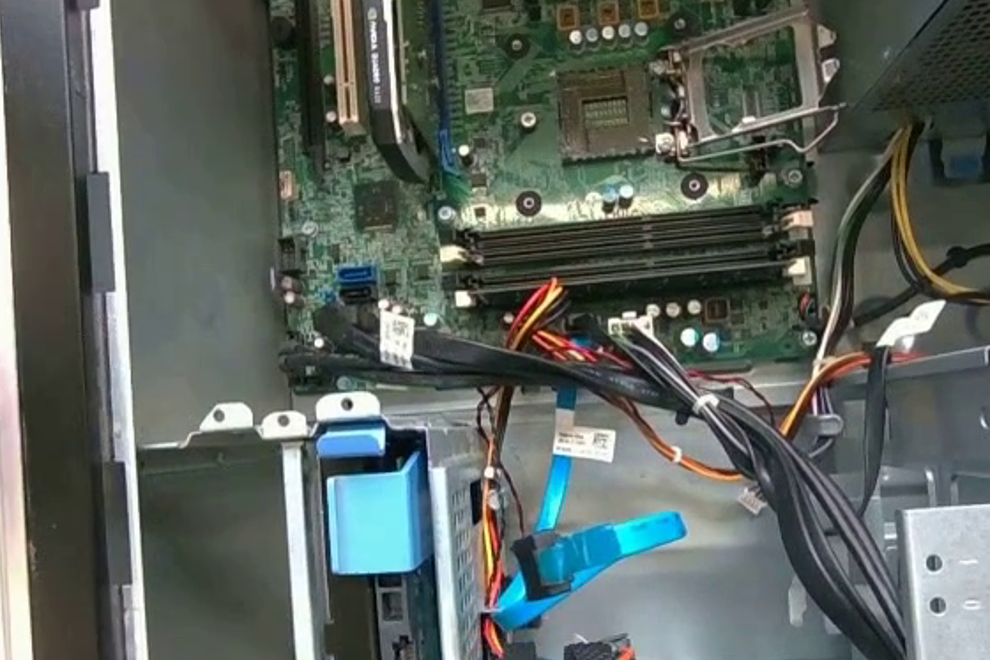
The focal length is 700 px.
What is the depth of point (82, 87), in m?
0.18
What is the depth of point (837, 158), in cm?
31.7
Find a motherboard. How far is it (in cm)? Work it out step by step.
Pixel: (495, 133)
Opposite edges: (280, 171), (812, 171)
Size in pixels = 812 - 280 = 532 px
Real size ~ 24.3 cm
Depth = focal length * real size / size in pixels = 700 * 24.3 / 532 = 32.0 cm
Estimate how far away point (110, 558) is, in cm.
17.8
